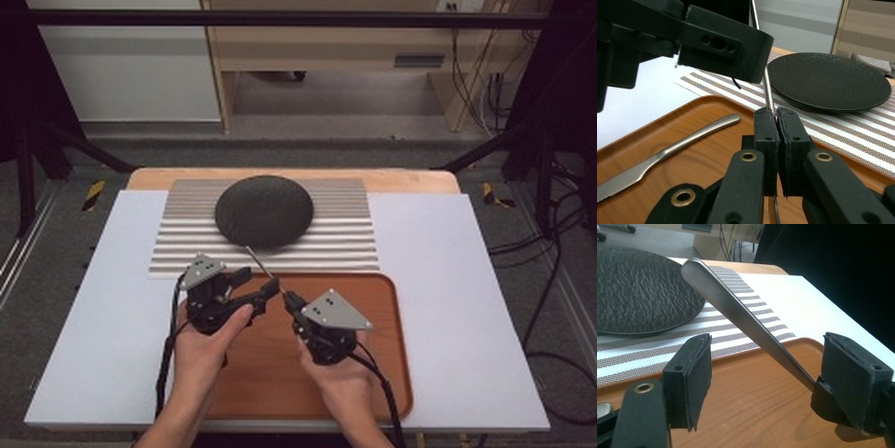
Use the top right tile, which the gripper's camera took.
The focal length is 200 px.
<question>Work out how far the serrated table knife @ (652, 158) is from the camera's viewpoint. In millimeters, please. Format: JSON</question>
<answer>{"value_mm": 222}</answer>
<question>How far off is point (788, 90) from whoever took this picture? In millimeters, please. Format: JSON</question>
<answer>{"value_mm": 321}</answer>
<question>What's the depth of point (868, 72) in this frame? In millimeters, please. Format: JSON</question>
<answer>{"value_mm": 359}</answer>
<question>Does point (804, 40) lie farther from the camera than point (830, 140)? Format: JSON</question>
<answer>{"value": true}</answer>
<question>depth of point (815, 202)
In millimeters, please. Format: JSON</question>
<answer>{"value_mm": 64}</answer>
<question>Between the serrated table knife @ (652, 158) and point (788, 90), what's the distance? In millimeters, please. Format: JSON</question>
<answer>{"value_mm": 212}</answer>
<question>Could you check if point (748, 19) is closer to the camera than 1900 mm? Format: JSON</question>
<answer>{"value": true}</answer>
